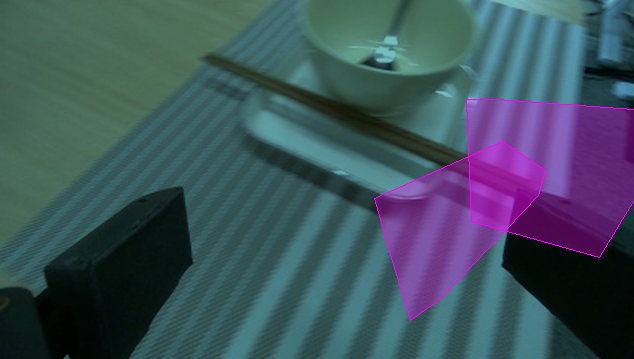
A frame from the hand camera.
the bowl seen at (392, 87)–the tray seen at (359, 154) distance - 2.2 inches
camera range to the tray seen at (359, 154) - 9.3 inches
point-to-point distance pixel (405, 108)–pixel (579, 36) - 9.7 inches
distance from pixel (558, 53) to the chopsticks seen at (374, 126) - 9.0 inches
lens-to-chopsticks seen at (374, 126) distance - 8.9 inches
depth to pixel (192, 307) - 7.1 inches
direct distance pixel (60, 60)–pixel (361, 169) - 10.9 inches
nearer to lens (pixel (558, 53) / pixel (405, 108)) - Pixel (405, 108)
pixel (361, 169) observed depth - 9.0 inches
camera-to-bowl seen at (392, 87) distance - 7.8 inches
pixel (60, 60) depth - 11.1 inches
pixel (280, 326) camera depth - 6.9 inches
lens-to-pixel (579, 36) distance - 12.8 inches
